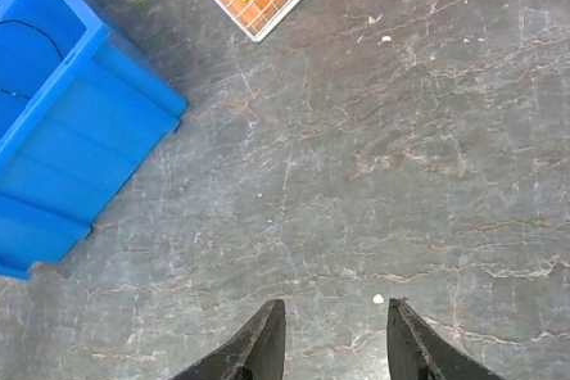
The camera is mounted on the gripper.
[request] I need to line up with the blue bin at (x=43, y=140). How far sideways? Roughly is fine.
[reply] The horizontal offset in the image from the tool tip to the blue bin at (x=43, y=140) is 234 mm to the left.
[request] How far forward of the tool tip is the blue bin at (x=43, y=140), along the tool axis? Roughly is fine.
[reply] Measured along the approach axis, the fingertips are short of the blue bin at (x=43, y=140) by 245 mm.
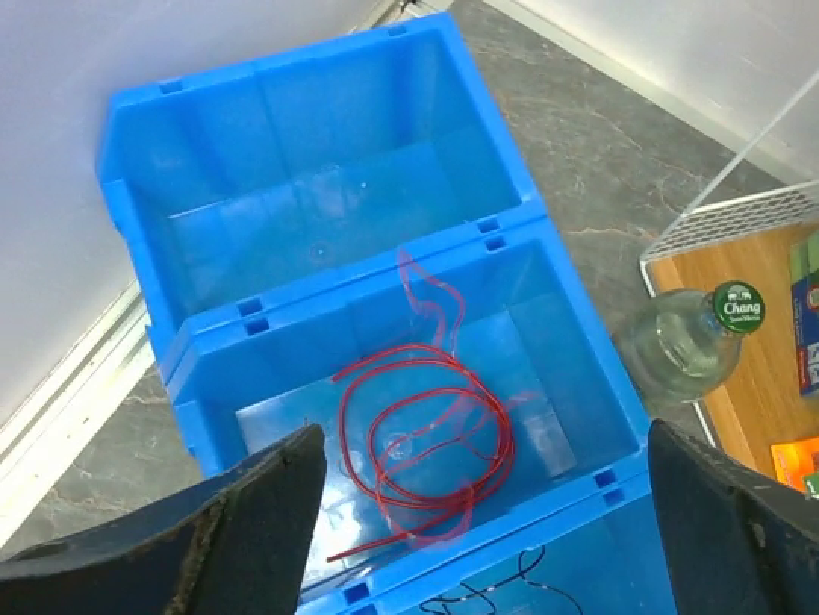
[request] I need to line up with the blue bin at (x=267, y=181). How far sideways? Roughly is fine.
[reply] The horizontal offset in the image from the tool tip to the blue bin at (x=267, y=181) is 160 mm to the left.
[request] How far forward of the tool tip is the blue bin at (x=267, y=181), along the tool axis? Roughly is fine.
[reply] Measured along the approach axis, the fingertips are short of the blue bin at (x=267, y=181) by 298 mm.
